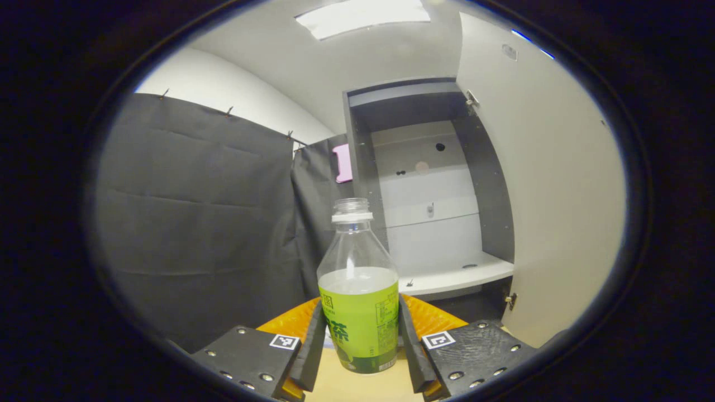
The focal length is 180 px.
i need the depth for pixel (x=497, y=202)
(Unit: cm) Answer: About 40.4 centimetres from the camera.
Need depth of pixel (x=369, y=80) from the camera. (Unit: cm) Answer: Depth: 183.7 centimetres.
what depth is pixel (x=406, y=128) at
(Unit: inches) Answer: Roughly 27.9 inches.
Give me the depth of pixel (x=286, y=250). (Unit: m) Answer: It's about 1.039 metres away.
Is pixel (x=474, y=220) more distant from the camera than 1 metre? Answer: No
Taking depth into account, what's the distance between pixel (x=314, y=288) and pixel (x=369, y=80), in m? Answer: I get 2.657 metres.
